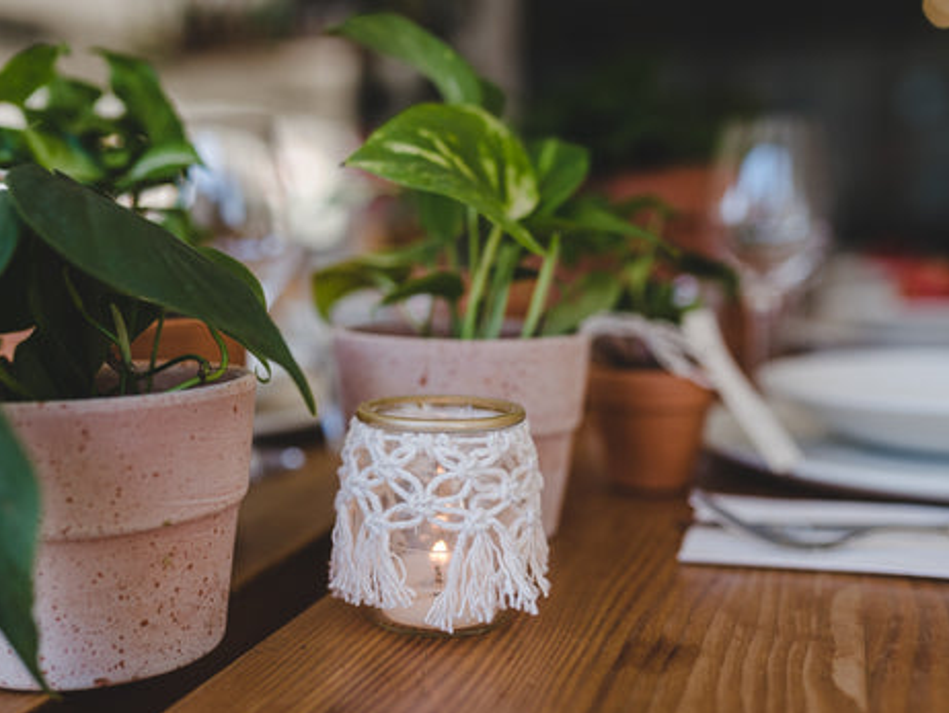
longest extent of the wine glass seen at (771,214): 20.2 centimetres.
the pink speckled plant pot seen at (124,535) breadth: 14.0 centimetres.
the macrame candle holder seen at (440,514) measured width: 7.9 centimetres.
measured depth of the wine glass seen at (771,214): 114.4 centimetres.
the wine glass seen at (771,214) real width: 9.4 centimetres.
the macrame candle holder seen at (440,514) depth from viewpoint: 54.9 centimetres.
